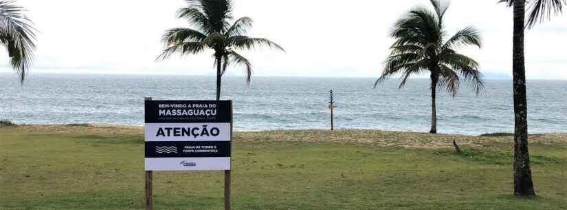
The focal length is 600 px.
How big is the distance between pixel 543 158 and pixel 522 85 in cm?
808

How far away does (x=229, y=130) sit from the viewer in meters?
7.67

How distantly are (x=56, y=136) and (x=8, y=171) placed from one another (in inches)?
372

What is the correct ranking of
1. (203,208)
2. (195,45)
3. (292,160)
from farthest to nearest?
(195,45) → (292,160) → (203,208)

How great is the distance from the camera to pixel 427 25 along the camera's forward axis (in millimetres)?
26562

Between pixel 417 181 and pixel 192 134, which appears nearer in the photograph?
pixel 192 134

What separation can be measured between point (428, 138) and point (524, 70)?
13.1 meters

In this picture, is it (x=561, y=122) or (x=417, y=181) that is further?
(x=561, y=122)

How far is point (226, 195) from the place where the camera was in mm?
7977

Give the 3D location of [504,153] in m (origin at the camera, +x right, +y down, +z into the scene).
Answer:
(6.78, 1.48, 18.45)

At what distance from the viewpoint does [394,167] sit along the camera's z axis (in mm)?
15508

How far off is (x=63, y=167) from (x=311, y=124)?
40293mm

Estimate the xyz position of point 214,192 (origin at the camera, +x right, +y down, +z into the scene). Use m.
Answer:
(-1.29, 1.63, 11.18)

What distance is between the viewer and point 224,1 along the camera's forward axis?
2233 centimetres

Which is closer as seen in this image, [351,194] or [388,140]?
[351,194]

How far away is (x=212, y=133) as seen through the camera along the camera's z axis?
25.1 ft

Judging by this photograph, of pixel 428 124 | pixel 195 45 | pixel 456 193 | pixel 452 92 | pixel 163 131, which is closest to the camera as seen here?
pixel 163 131

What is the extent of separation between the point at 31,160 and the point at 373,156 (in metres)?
9.60

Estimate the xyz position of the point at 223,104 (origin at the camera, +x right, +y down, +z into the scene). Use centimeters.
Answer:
(-77, -1, 761)

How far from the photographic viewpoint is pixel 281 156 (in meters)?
17.9

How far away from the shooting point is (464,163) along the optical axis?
16656mm

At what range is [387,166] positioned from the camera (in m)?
15.8

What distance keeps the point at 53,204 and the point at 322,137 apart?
1517cm
